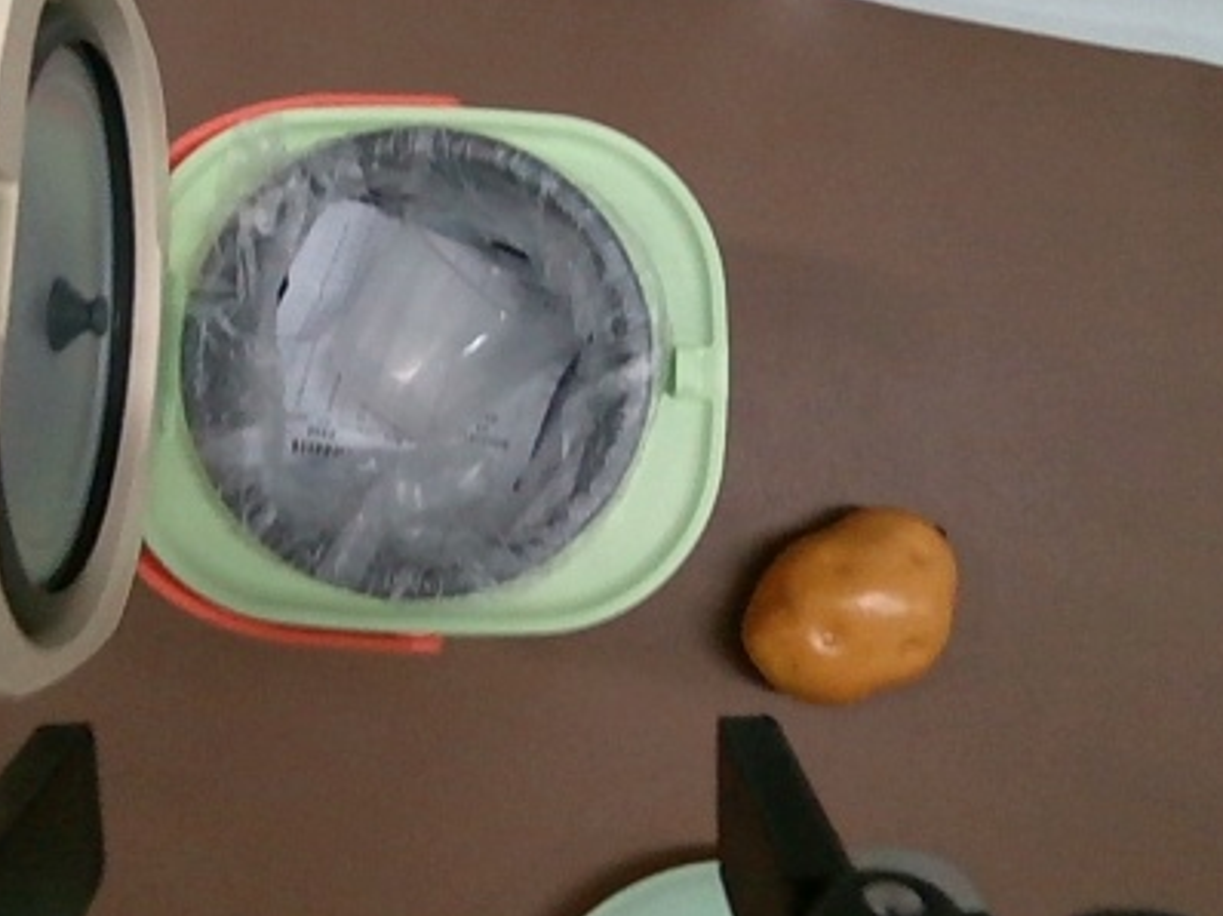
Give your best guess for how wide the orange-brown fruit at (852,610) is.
About 8.9 cm.
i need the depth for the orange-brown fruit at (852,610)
About 46.1 cm.
